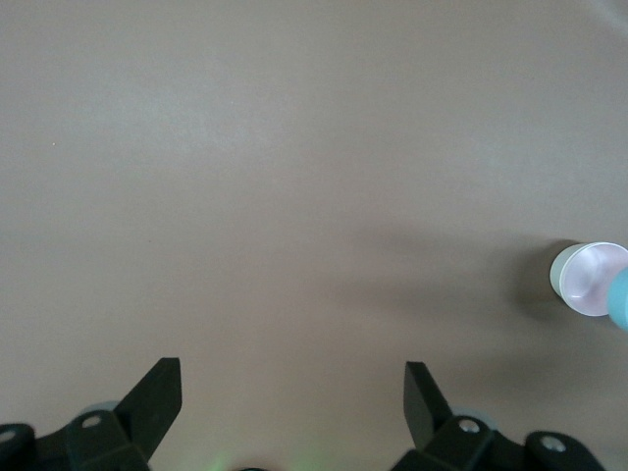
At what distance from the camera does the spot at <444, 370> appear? 66.2 centimetres or so.
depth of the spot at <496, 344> About 65.6 centimetres.
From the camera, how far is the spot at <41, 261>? Approximately 61.5 centimetres.
